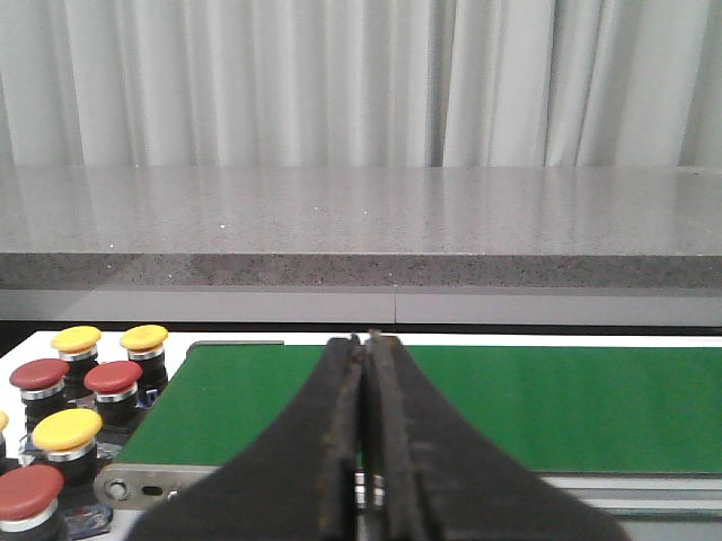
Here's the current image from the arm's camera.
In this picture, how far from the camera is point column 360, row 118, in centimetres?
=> Approximately 113.8cm.
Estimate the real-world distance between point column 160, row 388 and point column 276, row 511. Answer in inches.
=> Around 18.0in, point to point.
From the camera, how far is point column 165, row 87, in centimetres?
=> It's about 114.6cm away.
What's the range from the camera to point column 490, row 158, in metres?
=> Close to 1.173m.
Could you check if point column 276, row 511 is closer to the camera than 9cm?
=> Yes.
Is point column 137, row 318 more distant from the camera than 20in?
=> Yes.
